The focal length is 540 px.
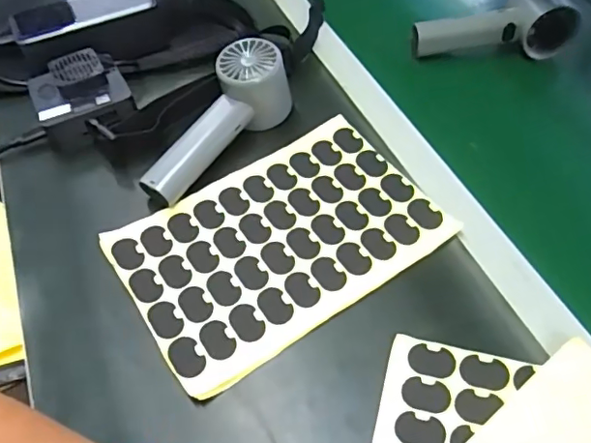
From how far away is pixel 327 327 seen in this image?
360mm

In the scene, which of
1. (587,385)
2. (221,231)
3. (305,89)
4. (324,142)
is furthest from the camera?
(305,89)

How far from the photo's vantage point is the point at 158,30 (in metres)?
0.548

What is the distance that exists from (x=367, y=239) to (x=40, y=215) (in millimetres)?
263

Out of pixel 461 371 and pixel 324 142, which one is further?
pixel 324 142

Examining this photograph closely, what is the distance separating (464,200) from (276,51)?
7.72 inches

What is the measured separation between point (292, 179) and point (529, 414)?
239mm

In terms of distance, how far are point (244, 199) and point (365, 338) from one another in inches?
5.84

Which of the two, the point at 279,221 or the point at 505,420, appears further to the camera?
the point at 279,221

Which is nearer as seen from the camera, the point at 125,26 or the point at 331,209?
the point at 331,209

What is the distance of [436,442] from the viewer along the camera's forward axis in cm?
31.1

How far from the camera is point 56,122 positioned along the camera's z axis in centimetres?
46.4

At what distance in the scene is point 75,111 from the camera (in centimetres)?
46.6

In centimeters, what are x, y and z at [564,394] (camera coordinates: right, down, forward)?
(15.7, 10.1, 31.0)

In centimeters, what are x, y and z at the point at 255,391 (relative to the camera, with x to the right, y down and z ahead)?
(-2.5, 10.6, 34.0)

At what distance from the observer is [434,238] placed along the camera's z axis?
392 millimetres

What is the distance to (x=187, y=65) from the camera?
1.773 ft

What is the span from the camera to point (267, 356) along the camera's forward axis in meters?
0.351

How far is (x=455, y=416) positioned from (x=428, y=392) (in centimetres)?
2.0

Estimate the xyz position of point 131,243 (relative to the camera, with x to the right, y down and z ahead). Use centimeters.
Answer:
(-12.2, 1.6, 40.9)

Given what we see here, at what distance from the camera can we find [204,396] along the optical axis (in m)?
0.336

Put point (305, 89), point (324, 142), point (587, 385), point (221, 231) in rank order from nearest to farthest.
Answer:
point (587, 385) → point (221, 231) → point (324, 142) → point (305, 89)

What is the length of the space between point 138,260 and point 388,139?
22.1 cm
